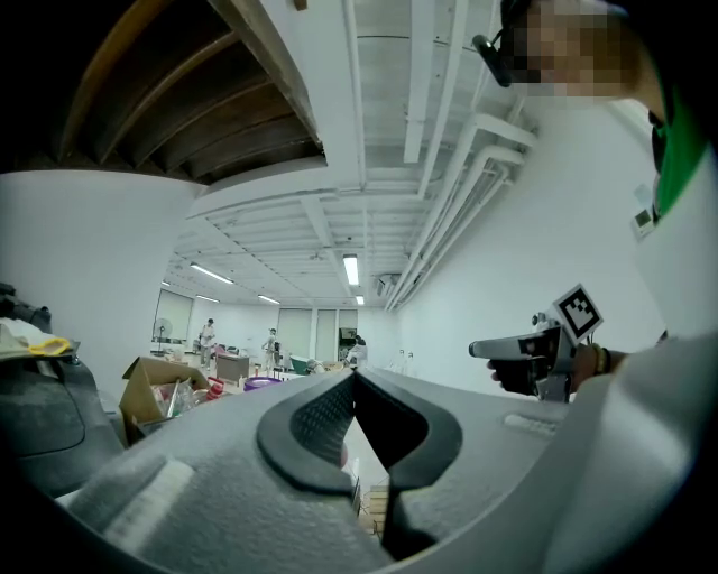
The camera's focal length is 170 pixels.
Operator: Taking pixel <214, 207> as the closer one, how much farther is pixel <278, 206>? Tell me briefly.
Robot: 0.43 m more distance.
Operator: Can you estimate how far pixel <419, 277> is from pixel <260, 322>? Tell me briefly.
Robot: Just about 4.56 m.
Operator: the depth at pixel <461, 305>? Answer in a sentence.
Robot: Its depth is about 1.84 m.
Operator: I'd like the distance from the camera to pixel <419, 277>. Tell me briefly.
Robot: 3.38 m.
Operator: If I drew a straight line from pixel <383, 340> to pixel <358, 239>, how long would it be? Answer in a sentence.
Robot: My estimate is 3.28 m.
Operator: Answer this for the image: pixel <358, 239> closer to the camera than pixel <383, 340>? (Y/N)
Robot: Y
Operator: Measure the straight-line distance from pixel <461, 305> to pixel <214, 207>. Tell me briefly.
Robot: Roughly 2.99 m in a straight line.
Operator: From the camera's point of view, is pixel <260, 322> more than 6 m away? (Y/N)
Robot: N
